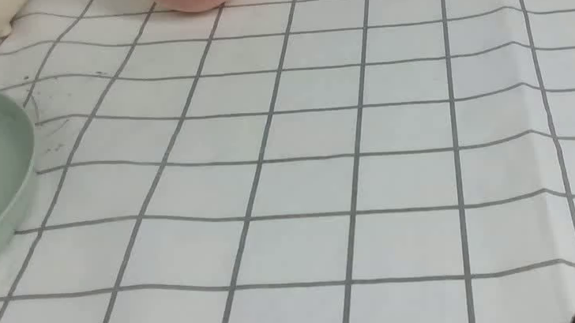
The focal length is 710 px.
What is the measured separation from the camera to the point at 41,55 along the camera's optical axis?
0.492 metres

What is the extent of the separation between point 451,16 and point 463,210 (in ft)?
0.553

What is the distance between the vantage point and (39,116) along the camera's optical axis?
0.442m

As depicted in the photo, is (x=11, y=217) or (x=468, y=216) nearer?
(x=468, y=216)

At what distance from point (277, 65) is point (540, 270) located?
21.4 centimetres

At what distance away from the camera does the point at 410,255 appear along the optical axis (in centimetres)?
28.0

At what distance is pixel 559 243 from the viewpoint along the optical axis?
10.77 inches

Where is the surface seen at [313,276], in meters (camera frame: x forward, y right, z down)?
(0.285, 0.010, 0.046)

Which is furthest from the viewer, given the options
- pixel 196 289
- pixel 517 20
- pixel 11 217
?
pixel 517 20

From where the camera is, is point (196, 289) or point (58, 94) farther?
point (58, 94)

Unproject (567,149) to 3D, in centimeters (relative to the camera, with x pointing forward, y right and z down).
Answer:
(31.6, 12.7, -0.6)

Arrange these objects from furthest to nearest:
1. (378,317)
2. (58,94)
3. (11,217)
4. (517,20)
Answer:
(58,94)
(517,20)
(11,217)
(378,317)

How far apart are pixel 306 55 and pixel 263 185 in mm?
117

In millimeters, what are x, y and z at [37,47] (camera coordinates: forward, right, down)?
(503, -163, -74)

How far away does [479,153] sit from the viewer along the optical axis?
319 mm

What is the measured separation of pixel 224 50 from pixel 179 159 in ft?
0.352

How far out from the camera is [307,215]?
315 millimetres

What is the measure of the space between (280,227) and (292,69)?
13.2cm

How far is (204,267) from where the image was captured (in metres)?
0.306

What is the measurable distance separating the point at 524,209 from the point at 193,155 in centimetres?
17.1

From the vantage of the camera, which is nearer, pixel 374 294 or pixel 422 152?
pixel 374 294

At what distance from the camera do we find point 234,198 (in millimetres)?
338

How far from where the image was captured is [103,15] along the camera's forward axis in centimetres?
52.4
